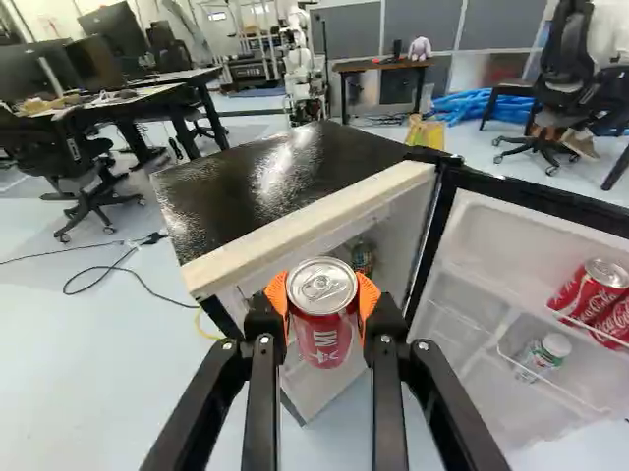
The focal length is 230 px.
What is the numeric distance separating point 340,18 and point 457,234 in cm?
341.4

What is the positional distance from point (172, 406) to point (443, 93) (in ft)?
13.015

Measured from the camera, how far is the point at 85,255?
1.579 metres

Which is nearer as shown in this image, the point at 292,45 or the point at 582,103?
the point at 582,103

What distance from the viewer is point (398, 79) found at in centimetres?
292.8

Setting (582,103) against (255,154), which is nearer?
(255,154)

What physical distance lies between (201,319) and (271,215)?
1.021m

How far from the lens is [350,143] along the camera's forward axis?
1.712 ft

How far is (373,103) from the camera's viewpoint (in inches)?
126.22

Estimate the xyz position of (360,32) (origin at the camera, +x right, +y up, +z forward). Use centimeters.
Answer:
(42.9, 249.6, 273.3)

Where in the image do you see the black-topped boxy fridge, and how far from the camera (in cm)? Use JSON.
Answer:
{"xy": [231, 196], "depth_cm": 40.4}

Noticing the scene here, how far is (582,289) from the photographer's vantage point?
1.061 feet

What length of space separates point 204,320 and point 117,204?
1.747 m

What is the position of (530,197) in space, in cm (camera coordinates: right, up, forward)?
(31.1, 7.0, 34.9)

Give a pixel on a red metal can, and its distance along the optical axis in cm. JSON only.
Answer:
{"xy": [325, 328], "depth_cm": 17.3}

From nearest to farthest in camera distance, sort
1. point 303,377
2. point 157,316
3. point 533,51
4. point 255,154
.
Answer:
point 255,154, point 303,377, point 157,316, point 533,51

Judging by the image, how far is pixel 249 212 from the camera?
363 millimetres

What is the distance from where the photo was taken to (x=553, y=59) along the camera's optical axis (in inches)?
62.05

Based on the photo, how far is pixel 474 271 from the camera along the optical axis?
1.466 ft
